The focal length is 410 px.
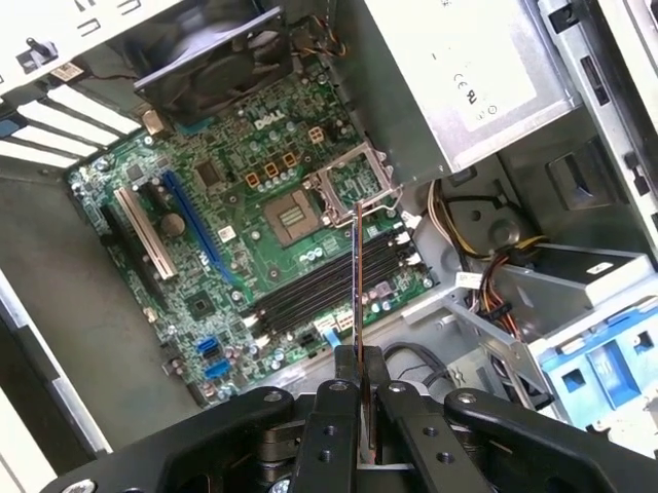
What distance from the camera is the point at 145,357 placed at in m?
0.335

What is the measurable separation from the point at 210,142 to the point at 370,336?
23.0cm

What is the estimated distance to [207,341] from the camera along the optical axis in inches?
14.22

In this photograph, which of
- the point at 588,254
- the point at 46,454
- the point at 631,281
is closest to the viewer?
the point at 46,454

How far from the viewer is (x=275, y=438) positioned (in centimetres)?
10.5

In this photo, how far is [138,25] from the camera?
7.73 inches

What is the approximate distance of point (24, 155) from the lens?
294 mm

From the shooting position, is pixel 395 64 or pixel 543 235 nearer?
pixel 395 64

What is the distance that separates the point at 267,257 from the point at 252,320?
0.058 m

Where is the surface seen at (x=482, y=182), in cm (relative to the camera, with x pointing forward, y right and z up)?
(37.6, 14.2, 6.4)

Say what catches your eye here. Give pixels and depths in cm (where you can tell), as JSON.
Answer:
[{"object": "ram", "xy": [357, 271]}, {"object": "processor socket", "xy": [293, 216], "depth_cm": 36.2}]

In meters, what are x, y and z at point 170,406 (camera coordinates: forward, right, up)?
(0.332, -0.132, -0.128)

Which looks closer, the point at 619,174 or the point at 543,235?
the point at 619,174

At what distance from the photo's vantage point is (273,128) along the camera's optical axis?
356mm

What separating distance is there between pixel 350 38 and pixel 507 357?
0.788ft

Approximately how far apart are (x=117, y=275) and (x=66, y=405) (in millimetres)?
166

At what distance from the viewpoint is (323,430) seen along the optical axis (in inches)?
3.59

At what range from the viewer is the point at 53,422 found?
0.209m
